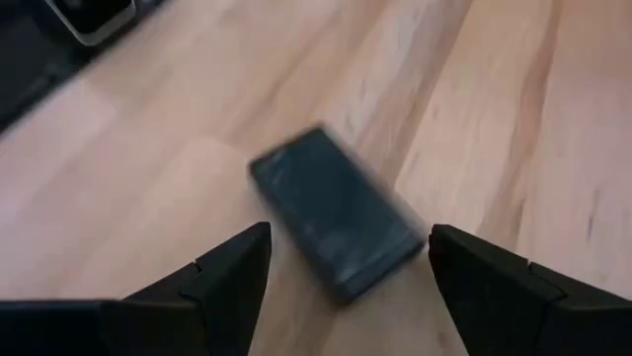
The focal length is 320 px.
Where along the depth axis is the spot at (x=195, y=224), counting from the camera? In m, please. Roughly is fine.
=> About 0.12 m.
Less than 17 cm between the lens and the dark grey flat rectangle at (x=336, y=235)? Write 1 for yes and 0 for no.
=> 1
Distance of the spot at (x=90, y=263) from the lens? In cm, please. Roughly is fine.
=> Around 12 cm.
